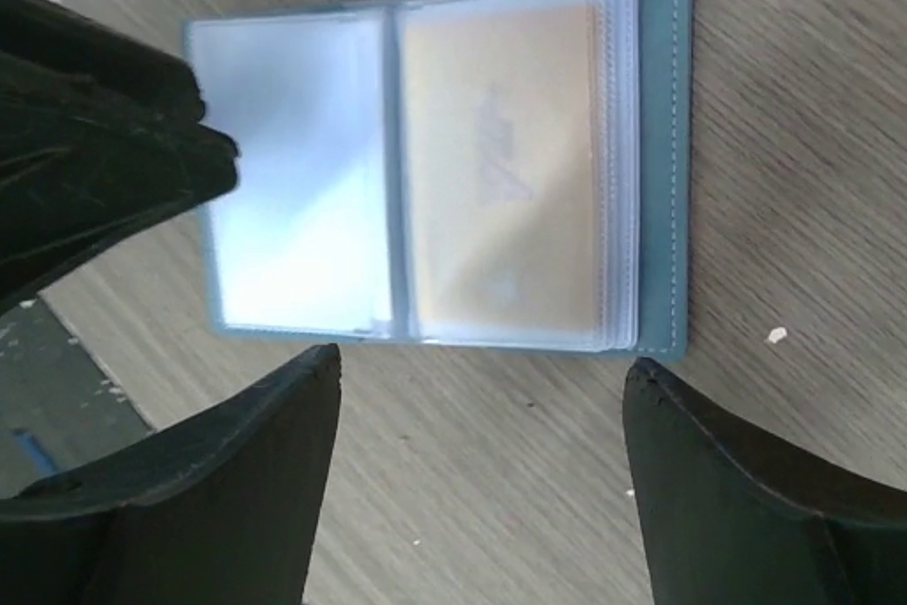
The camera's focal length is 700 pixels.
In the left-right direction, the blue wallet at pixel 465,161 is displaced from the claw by 0.4 centimeters to the left.
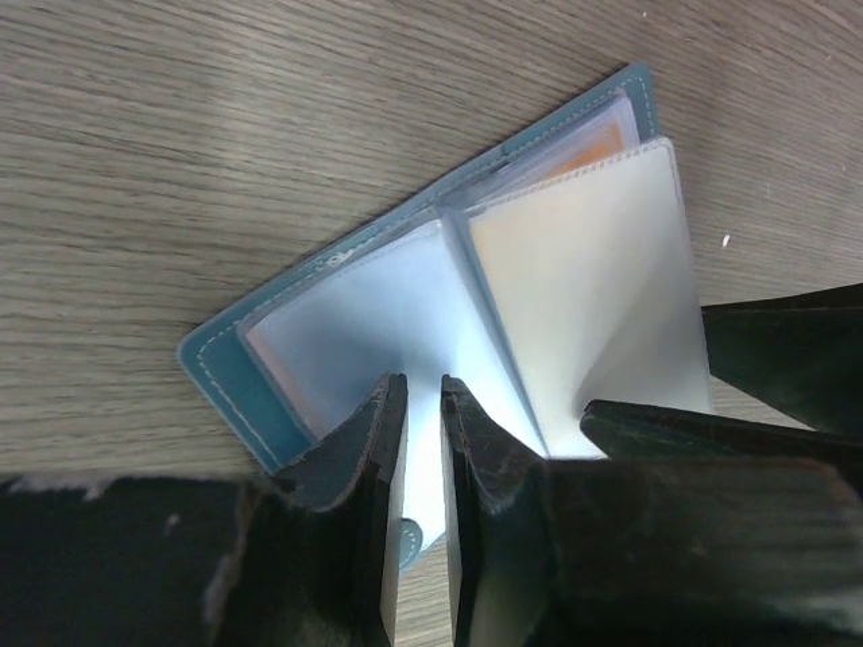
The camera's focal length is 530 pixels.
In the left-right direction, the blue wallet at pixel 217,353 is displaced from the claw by 4.9 centimeters to the left.
